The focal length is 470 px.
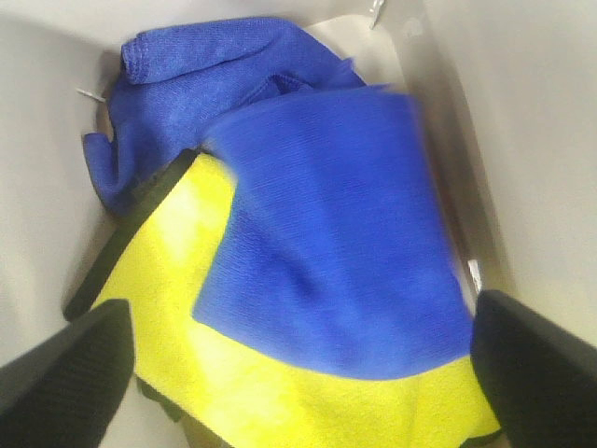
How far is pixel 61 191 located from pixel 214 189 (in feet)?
0.274

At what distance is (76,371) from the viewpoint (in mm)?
93

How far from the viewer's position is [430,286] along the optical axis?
23.5 cm

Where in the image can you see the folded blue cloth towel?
(326, 243)

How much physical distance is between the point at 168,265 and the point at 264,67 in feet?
0.436

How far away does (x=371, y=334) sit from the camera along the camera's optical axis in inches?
9.15

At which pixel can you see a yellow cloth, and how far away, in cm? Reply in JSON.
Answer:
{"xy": [178, 262], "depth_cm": 26.5}

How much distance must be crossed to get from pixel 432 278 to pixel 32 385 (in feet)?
0.633

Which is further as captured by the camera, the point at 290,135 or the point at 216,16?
the point at 216,16

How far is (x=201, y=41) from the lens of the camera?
0.282 meters

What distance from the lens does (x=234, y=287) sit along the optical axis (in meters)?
0.248

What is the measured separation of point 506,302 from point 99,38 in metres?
0.267

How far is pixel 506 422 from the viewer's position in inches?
4.16

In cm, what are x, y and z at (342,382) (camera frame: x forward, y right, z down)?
(27.8, 2.6, 10.3)

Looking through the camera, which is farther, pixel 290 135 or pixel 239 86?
pixel 239 86

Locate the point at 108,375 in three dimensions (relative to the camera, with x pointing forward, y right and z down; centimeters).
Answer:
(10.6, -4.3, 3.8)

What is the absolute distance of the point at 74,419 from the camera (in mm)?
92

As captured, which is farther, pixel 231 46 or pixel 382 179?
pixel 231 46

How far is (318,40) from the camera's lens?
0.335 metres
